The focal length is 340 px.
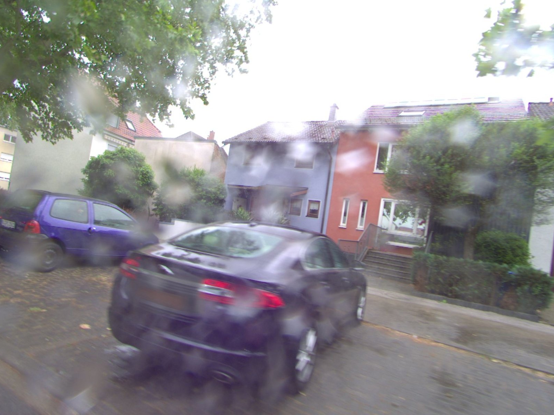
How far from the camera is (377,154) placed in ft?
56.3

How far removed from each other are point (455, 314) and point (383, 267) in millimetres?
5277

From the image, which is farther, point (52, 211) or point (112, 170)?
point (112, 170)

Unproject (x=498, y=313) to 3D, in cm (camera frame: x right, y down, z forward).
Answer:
(552, 255, 881)

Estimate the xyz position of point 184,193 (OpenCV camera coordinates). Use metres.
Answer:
(-5.21, -0.74, 18.89)

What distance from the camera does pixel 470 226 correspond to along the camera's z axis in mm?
10752

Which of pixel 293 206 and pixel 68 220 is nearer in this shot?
pixel 68 220

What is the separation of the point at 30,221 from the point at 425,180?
9753 mm

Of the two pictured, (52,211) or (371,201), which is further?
(371,201)

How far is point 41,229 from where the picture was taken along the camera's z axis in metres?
5.89

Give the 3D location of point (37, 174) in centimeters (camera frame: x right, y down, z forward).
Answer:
(-2115, -281, 2910)

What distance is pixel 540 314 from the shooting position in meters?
9.02

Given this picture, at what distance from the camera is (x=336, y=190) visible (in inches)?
702

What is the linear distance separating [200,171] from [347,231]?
950 cm

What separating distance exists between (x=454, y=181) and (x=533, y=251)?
484 centimetres

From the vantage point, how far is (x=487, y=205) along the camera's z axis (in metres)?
10.4

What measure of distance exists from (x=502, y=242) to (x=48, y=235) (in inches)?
479

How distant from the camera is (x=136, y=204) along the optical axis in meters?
23.5

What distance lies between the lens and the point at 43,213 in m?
5.92

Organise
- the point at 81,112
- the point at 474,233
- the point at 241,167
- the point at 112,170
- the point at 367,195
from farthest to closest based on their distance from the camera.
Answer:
the point at 241,167 > the point at 112,170 > the point at 367,195 > the point at 81,112 > the point at 474,233

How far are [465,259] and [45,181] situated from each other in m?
31.6

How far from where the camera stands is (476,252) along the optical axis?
11.5m

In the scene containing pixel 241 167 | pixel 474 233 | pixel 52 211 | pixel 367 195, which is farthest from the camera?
pixel 241 167
